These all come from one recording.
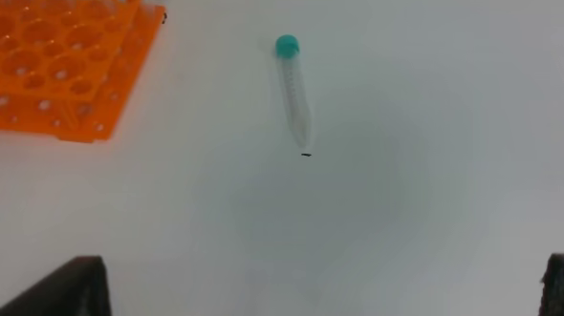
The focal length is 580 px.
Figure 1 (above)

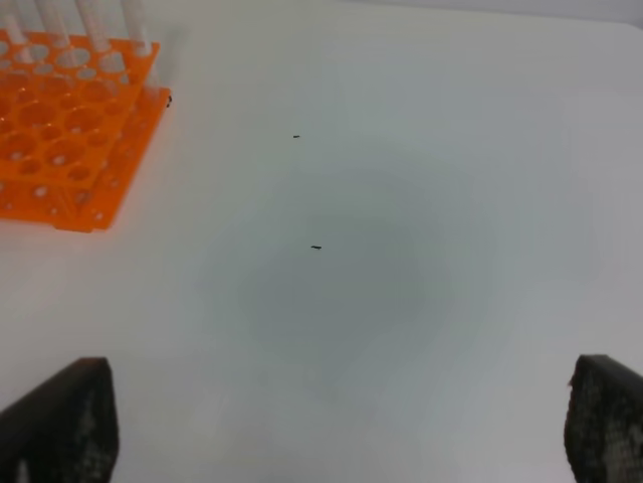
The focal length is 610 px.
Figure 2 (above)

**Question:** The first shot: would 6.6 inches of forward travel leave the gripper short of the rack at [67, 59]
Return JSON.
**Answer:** {"answer": true}

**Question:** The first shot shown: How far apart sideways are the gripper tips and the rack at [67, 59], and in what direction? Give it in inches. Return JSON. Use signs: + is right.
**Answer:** {"right_in": -7.0}

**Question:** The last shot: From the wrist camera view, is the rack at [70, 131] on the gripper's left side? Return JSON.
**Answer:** {"answer": true}

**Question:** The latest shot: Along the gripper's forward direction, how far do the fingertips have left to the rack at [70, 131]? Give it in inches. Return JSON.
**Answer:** {"answer_in": 14.5}

